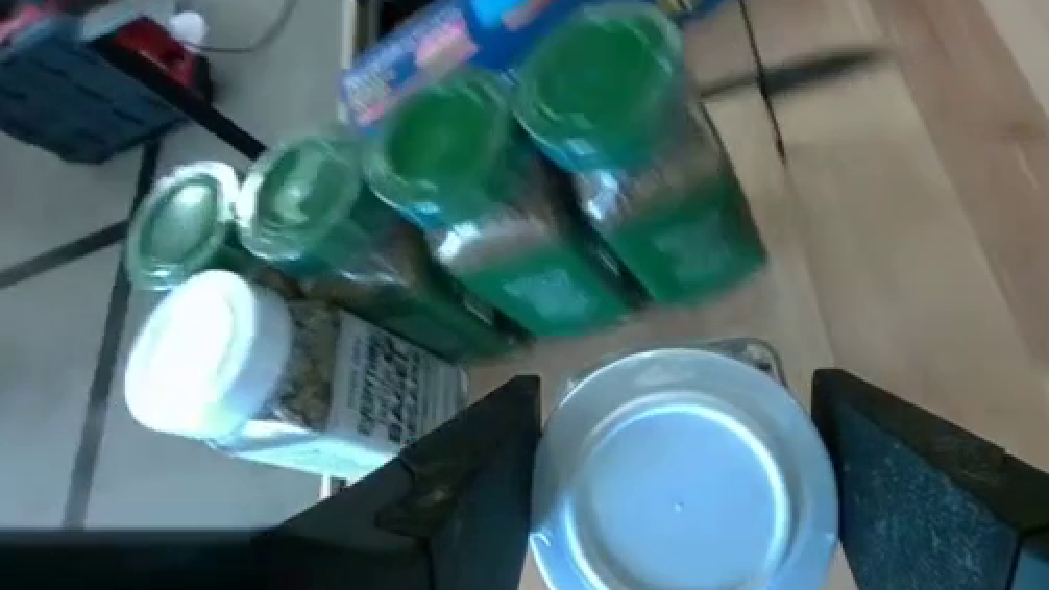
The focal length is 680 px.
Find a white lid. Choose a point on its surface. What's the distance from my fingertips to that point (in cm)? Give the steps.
Where the fingertips would meet: pixel (684, 402), depth ≈ 11.0 cm
White lid: pixel (207, 361), depth ≈ 17.0 cm
Ahead = object depth - fingertip depth = 17.0 - 11.0 = 6.0 cm
Right of the fingertips ≈ -11.5 cm
Down from the fingertips ≈ 0.1 cm
Distance = √(ahead² + right² + down²) = √(6.0² + (-11.5)² + 0.1²) = 13.0 cm
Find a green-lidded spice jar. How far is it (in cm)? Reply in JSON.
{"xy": [610, 111], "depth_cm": 16.0}
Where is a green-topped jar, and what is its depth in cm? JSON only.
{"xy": [318, 226], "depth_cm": 17.6}
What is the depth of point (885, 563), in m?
0.081
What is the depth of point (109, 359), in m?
1.752
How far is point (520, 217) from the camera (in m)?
0.183
